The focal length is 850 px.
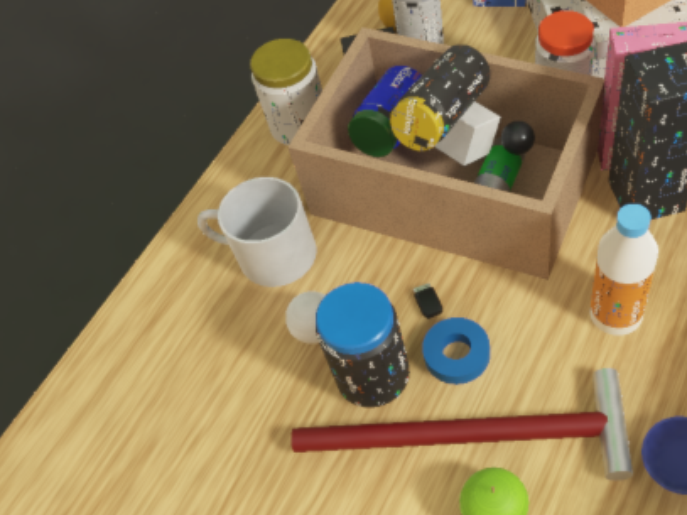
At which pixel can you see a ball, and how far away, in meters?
[517,137], 0.967 meters

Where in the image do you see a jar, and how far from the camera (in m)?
(286,85), 1.036 m

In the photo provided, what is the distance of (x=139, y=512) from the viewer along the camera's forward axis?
2.858 feet

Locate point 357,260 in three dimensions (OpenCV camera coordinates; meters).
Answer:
(0.017, 0.004, 1.002)

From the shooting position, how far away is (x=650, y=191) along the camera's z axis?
91.8 cm

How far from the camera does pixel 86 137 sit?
2107mm

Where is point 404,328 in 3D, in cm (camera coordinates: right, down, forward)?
(6.7, 7.8, 93.9)

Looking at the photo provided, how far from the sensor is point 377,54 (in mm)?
1056

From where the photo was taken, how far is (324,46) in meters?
1.222

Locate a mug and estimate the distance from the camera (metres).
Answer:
[262, 220], 1.039 metres

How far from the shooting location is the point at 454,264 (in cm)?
97.6

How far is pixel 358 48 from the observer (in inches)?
40.56

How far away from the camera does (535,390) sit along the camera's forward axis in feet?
2.844

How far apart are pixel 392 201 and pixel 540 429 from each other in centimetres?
30.1
